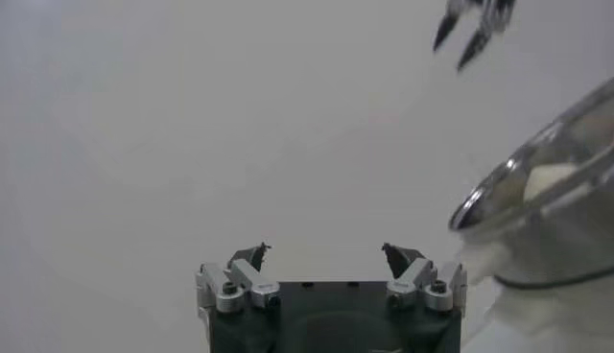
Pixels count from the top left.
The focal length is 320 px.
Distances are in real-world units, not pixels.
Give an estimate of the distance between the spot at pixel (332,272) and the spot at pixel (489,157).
38.0 centimeters
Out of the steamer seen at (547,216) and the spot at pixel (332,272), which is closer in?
the steamer seen at (547,216)
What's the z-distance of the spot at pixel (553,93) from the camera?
61.3 centimeters
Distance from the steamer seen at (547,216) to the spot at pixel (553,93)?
51.3 centimeters
